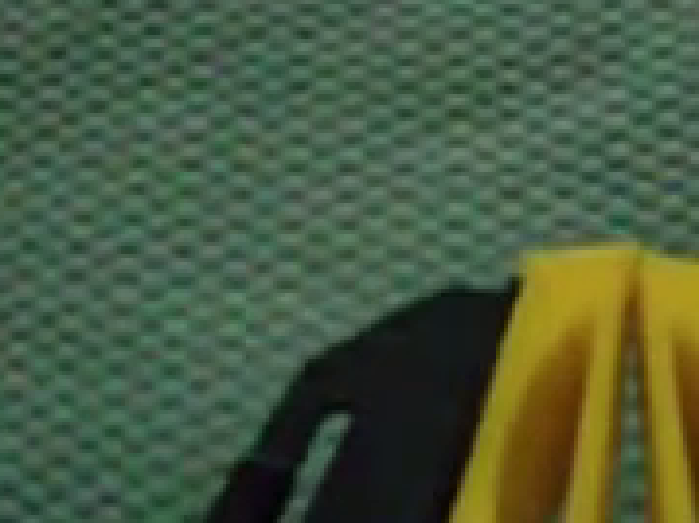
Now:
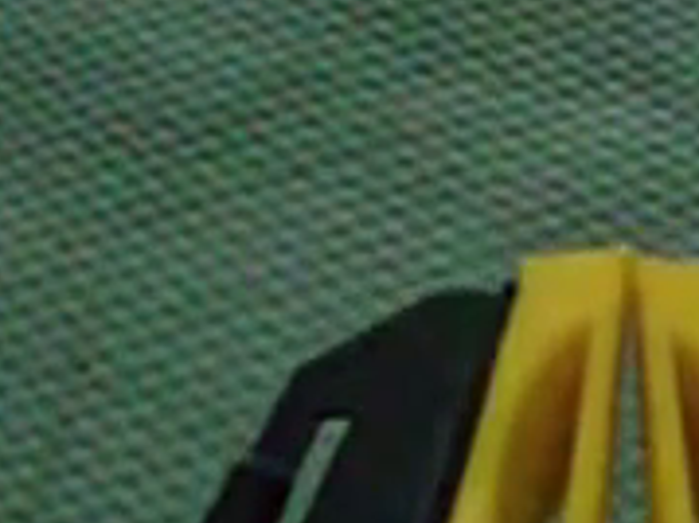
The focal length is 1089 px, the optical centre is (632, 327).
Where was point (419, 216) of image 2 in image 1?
[272, 111]
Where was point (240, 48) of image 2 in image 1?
out of view
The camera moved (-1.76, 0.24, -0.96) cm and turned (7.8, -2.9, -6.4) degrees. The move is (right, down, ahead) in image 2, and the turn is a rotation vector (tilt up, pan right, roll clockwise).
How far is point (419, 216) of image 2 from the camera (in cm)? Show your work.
Match in image 1: (272, 111)
Lens distortion: too large to triangulate
Depth: about 30.1 cm
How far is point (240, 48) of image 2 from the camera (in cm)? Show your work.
Match in image 1: out of view, so can't triangulate
Depth: about 31.9 cm
